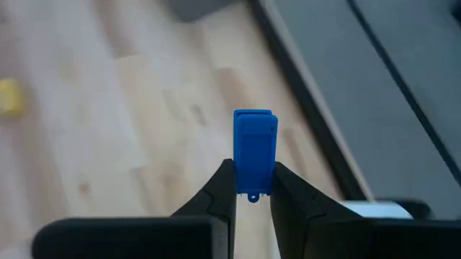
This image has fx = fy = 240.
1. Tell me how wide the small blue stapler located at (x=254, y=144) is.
Looks like 1.7 cm.
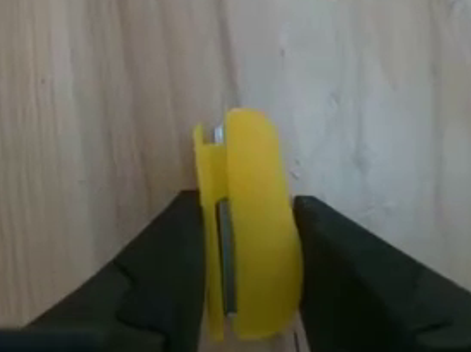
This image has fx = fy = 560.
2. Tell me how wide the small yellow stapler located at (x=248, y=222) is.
Looks like 1.5 cm.
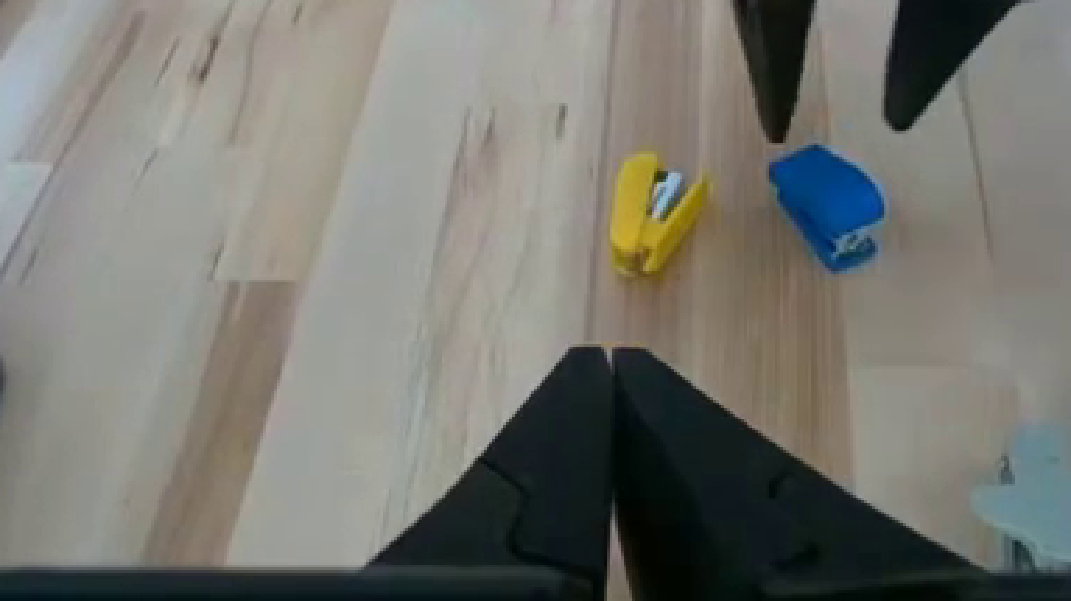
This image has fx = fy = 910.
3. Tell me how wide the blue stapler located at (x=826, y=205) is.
Looks like 2.7 cm.
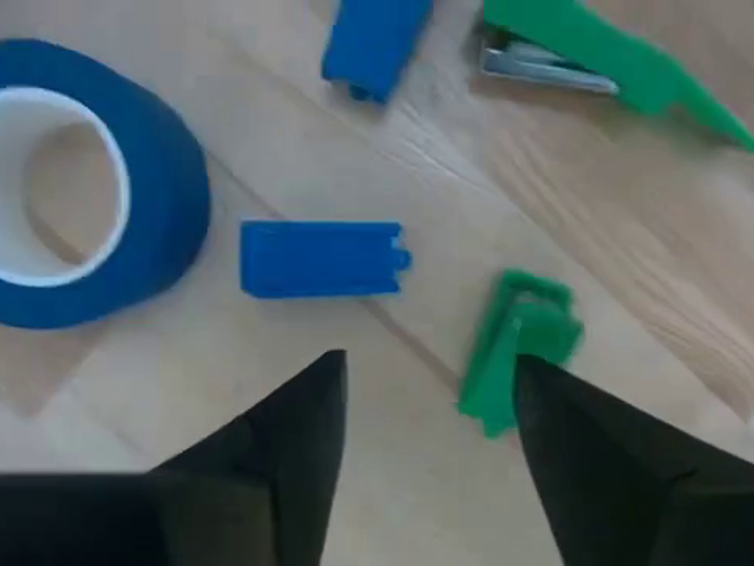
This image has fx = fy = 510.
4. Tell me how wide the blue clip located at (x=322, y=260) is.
Looks like 1.7 cm.
